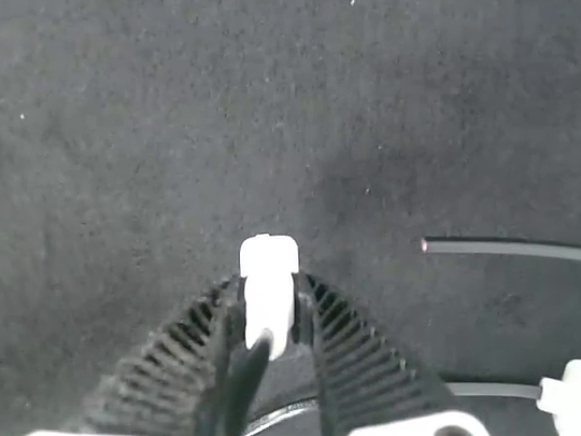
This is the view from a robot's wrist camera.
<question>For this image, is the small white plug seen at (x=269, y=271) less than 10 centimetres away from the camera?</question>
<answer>No.</answer>
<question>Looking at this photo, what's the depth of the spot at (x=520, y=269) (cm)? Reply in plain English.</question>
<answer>Depth: 17 centimetres.</answer>
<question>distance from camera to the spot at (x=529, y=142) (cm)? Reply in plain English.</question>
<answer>The depth is 16 centimetres.</answer>
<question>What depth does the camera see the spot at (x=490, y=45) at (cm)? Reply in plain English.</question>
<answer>It's 15 centimetres away.</answer>
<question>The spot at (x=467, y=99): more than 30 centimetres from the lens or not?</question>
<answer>No.</answer>
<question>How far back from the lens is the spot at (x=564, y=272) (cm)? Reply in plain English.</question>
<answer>It's about 17 centimetres away.</answer>
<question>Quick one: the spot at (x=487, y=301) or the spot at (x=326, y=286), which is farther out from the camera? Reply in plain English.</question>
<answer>Looks like the spot at (x=487, y=301).</answer>
